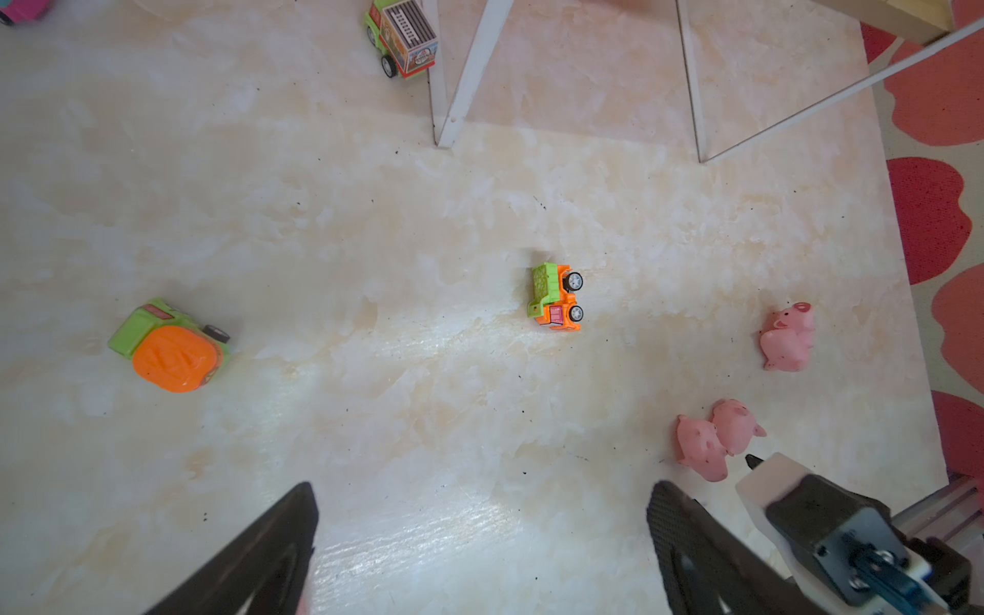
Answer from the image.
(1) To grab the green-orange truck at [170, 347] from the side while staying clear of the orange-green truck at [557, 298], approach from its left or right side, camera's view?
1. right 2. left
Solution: 2
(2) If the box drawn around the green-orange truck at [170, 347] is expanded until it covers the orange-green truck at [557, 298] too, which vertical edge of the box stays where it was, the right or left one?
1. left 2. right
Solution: 1
